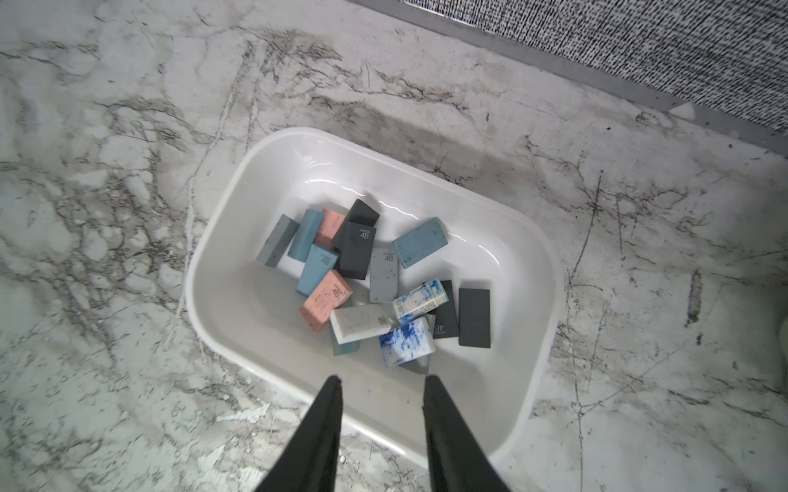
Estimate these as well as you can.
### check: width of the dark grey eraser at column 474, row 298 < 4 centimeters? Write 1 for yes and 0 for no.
1

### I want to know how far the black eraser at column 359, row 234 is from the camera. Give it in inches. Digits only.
9.4

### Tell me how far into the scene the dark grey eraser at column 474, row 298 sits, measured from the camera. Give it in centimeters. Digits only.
23.6

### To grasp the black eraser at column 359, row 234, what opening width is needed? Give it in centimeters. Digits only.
2.6

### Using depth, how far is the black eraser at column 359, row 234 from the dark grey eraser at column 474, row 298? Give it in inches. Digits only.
4.4

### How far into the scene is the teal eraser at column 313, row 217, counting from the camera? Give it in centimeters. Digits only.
24.6

